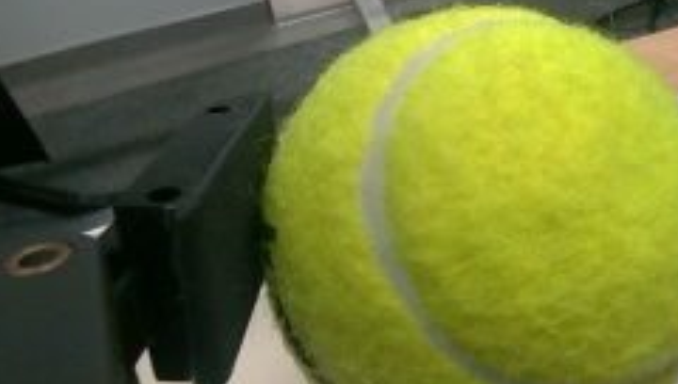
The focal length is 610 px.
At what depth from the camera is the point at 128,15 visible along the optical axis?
1.743 m

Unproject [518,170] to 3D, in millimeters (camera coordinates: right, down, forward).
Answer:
(22, -3, 73)

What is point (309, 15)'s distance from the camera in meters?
1.816

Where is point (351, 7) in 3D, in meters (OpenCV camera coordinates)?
(0.043, -0.549, 1.823)

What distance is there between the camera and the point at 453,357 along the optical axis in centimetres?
7.6

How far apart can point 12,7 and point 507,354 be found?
1.850 m

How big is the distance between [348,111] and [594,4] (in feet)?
6.047

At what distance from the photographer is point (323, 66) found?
64.61 inches

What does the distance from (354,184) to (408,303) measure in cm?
1.7

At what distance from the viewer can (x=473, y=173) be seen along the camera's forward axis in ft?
0.244

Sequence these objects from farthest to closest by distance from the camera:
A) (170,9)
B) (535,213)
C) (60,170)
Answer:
1. (170,9)
2. (60,170)
3. (535,213)

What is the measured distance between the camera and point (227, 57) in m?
1.722

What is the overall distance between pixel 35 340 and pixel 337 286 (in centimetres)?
3.5

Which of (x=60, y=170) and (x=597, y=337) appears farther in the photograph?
(x=60, y=170)

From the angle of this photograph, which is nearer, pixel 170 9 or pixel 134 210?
pixel 134 210

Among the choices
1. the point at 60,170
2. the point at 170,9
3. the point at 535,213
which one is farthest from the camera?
the point at 170,9

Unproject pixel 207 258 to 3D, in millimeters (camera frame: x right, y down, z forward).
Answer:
(-17, 9, 84)

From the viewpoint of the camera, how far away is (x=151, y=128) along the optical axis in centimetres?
156.3

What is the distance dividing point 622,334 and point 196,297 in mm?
55

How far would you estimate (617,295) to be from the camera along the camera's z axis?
73mm

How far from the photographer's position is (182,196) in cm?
8.2

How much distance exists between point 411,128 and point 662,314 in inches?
1.62

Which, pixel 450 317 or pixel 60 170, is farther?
pixel 60 170
